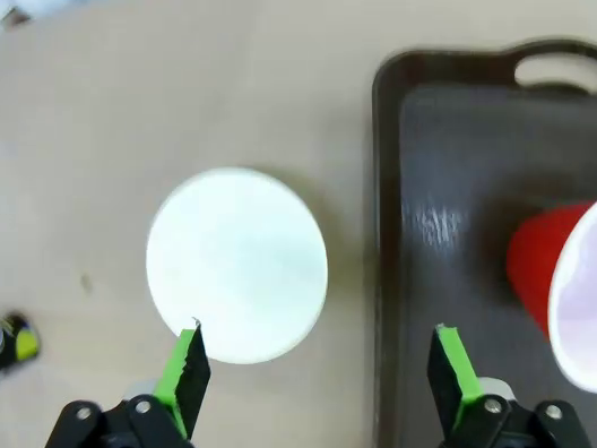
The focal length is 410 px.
<question>Roughly how far is the surface at column 537, row 334 from the surface at column 311, row 356 in the actual scene?
[A] 325 mm [B] 49 mm [C] 173 mm [D] 92 mm</question>
<answer>[C] 173 mm</answer>
<question>Report the depth value at the surface at column 537, row 334.
[A] 511 mm [B] 265 mm</question>
<answer>[B] 265 mm</answer>
<question>Distance from camera to the surface at column 579, row 179: does it exceed 430 mm?
[A] Yes [B] No</question>
<answer>[B] No</answer>
<question>What is the distance between the camera and the surface at column 228, row 446?
[A] 162 mm [B] 313 mm</question>
<answer>[B] 313 mm</answer>
<question>Compute the depth of the surface at column 210, row 415 in camera coordinates.
[A] 152 mm [B] 74 mm [C] 312 mm [D] 639 mm</question>
<answer>[C] 312 mm</answer>
<question>Compute the depth of the surface at column 311, row 356 in camera coordinates.
[A] 729 mm [B] 463 mm [C] 186 mm [D] 294 mm</question>
<answer>[D] 294 mm</answer>
